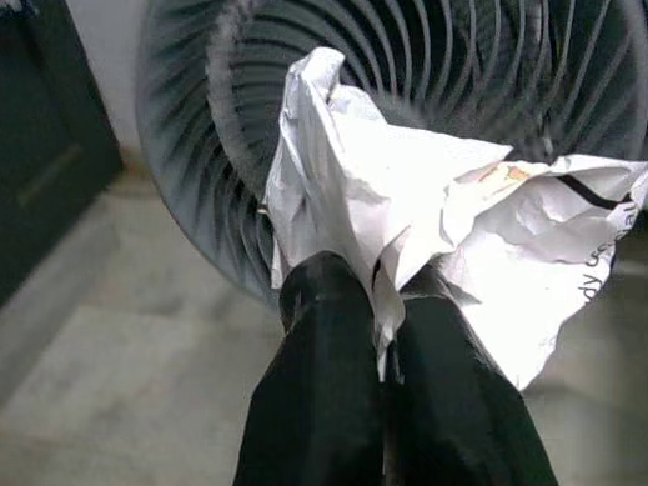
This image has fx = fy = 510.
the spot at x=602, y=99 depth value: 24.3 cm
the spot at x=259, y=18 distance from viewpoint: 25.9 cm
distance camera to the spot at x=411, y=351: 6.3 cm
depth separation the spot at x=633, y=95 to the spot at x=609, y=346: 71.5 cm
